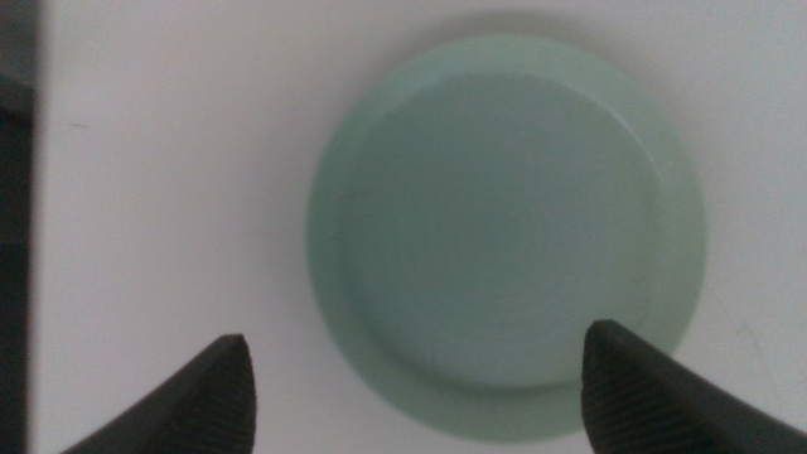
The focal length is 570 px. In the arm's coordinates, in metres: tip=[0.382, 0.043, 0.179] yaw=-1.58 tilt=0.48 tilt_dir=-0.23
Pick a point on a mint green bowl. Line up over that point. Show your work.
Mint green bowl: at (506, 215)
Spot straight below the gripper: (379, 328)
Gap right in the image ≈ 0.064 m
Gap up in the image ≈ 0.053 m
Image right, in the arm's axes = (cos(yaw), sin(yaw)) = (cos(-1.58), sin(-1.58)) = (-0.009, -1.000)
Image up, in the arm's axes = (-sin(yaw), cos(yaw)) = (1.000, -0.009)
Move = gap right × image right + gap up × image up = 0.064 × (-0.009, -1.000) + 0.053 × (1.000, -0.009) = (0.052, -0.064) m
Goal = tip + move = (0.382, 0.043) + (0.052, -0.064) = (0.434, -0.021) m
Length of the move = √(0.052² + (-0.064)²) = 0.082 m
Lined up before the move (within 0.02 m)? 0.082 ≥ 0.02, so no
